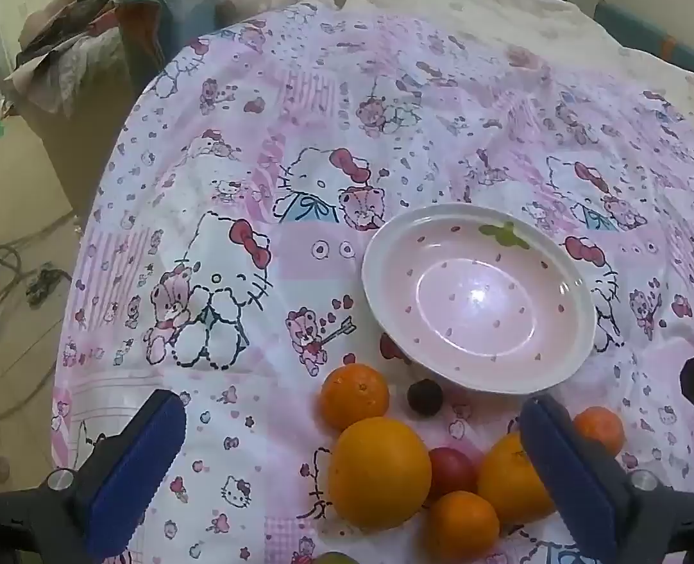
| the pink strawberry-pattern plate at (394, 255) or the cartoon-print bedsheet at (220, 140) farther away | The cartoon-print bedsheet. |
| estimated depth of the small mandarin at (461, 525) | 6.7 inches. |
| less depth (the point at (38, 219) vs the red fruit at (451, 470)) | The red fruit at (451, 470). |
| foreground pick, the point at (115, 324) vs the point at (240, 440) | The point at (240, 440). |
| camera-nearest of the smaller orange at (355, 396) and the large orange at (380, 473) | The large orange. |
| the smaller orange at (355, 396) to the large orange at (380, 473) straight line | 2.4 inches. |
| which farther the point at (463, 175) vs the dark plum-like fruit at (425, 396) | The point at (463, 175). |
